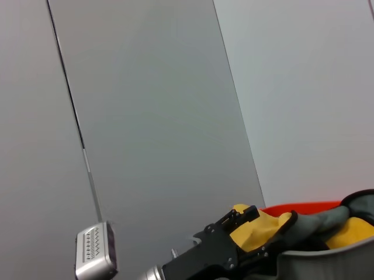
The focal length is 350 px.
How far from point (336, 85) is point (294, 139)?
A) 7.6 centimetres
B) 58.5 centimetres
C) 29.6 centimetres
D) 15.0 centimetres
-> D) 15.0 centimetres
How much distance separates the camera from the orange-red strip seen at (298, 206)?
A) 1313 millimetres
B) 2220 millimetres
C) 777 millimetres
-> C) 777 millimetres
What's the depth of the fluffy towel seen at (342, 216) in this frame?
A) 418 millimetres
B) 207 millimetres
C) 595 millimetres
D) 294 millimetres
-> C) 595 millimetres
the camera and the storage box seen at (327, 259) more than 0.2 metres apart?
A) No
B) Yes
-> B) Yes
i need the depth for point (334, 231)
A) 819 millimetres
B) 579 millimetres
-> B) 579 millimetres
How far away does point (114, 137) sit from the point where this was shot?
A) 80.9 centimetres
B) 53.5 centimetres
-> A) 80.9 centimetres
